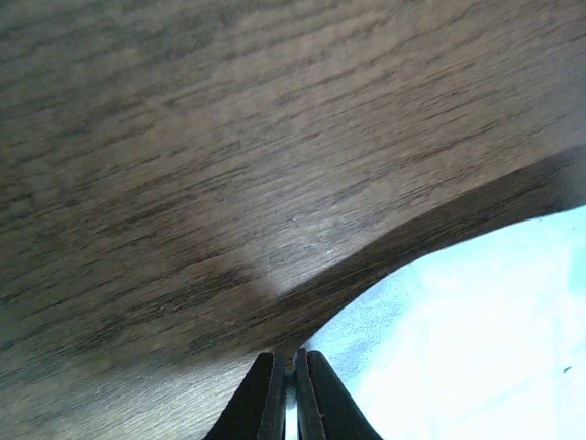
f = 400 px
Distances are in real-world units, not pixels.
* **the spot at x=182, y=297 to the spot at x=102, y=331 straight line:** 2.0 centimeters.
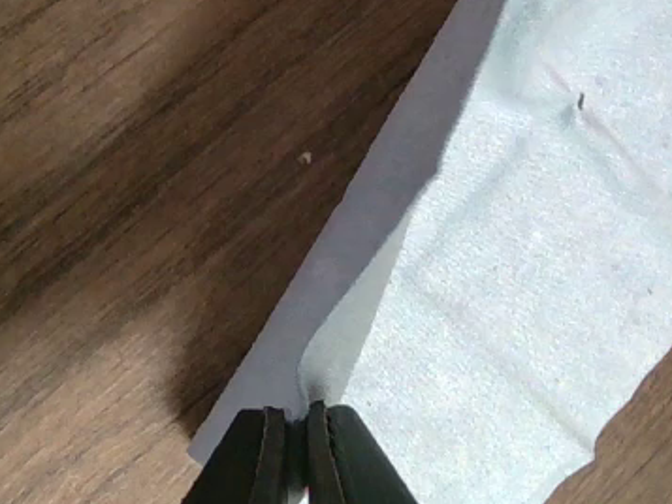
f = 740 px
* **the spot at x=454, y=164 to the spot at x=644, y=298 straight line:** 6.0 centimeters.
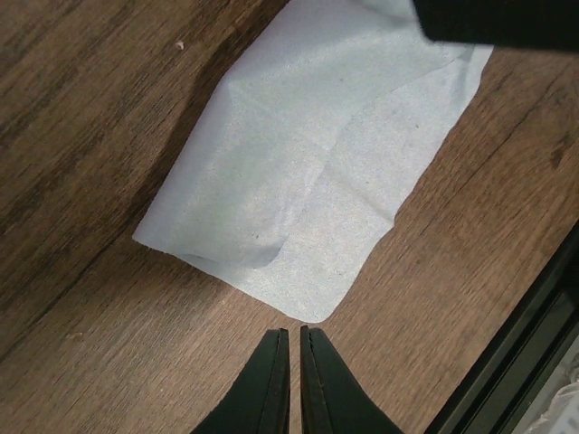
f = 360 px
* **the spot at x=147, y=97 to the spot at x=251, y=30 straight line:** 3.8 centimeters.
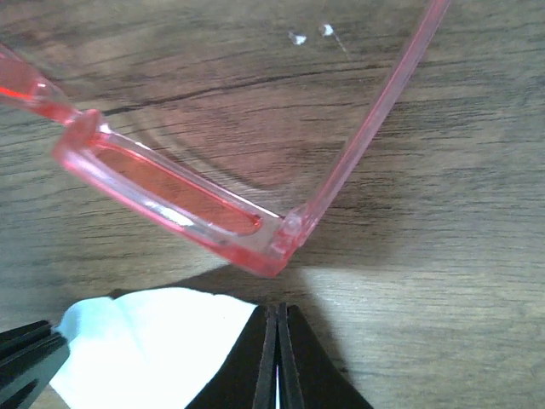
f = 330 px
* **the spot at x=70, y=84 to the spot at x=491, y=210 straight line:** 14.0 centimeters.
